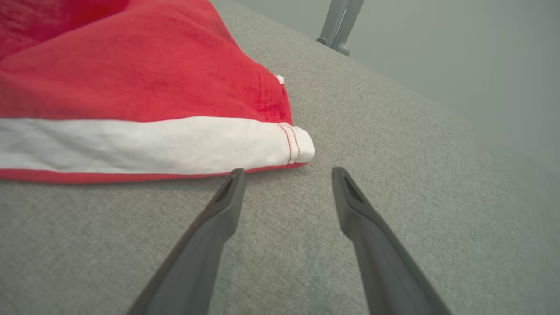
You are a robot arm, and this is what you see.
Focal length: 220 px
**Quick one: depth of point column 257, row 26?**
11.1 inches

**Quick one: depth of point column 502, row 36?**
14.4 inches

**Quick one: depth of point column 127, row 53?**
4.6 inches

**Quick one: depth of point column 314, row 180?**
6.4 inches

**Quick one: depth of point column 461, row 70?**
17.2 inches

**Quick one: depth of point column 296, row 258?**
5.2 inches

